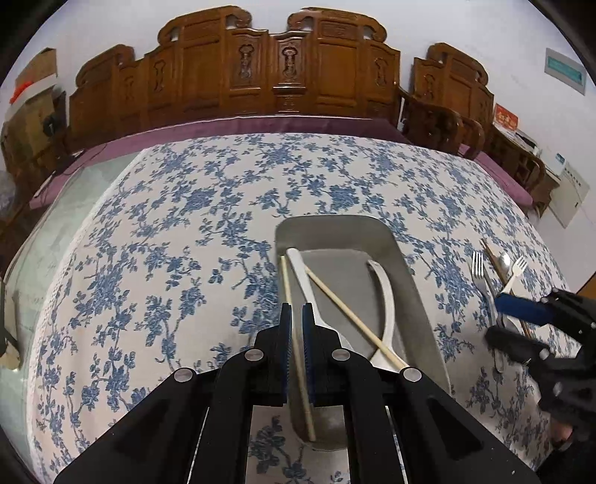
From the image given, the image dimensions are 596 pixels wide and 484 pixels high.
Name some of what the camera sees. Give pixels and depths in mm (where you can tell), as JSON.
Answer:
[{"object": "white spoon", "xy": [308, 286], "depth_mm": 231}, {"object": "metal fork", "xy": [480, 275], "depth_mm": 259}, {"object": "white plastic fork", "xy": [515, 271]}, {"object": "grey tray", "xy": [405, 268], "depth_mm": 204}, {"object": "curved white utensil", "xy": [387, 298], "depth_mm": 210}]

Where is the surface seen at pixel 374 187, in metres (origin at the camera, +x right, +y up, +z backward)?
(0.136, 0.117, -0.378)

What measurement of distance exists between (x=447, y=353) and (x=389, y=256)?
0.426 feet

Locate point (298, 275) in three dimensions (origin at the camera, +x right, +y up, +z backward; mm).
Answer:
(1, -23, -239)

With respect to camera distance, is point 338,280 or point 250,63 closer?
point 338,280

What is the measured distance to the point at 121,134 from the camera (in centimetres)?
91.9

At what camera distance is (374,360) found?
17.8cm

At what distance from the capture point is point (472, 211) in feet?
1.205

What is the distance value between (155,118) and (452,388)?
1.486m

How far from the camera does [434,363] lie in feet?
0.488

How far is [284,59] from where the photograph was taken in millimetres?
834

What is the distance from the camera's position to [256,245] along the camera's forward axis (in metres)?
0.276

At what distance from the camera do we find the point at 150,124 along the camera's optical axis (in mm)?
929

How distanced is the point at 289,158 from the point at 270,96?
2.607 ft

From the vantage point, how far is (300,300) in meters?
0.226

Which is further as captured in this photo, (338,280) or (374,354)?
(338,280)

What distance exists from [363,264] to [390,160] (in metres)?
0.335

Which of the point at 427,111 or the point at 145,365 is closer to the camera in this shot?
the point at 145,365
